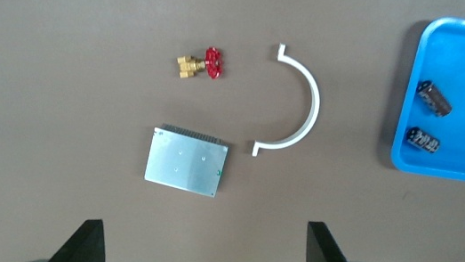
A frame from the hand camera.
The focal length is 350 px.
Is the perforated metal box at (x=187, y=159)'s width under 10 inches? Reply YES or NO.
YES
depth from camera for the red valve at (x=212, y=61)
Reply in plain English.
The red valve at (x=212, y=61) has a depth from the camera of 22.0 inches.
